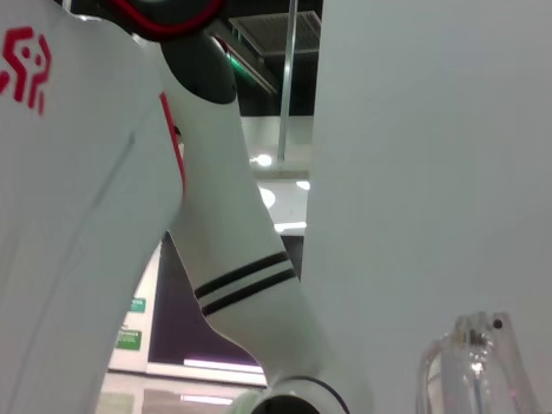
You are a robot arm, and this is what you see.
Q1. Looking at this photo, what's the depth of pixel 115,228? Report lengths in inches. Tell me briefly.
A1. From the lens, pixel 115,228 is about 13.6in away.

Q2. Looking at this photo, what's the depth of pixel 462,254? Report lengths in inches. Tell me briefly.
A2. From the lens, pixel 462,254 is about 29.6in away.

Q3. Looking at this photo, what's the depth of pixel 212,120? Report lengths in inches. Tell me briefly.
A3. From the lens, pixel 212,120 is about 18.6in away.

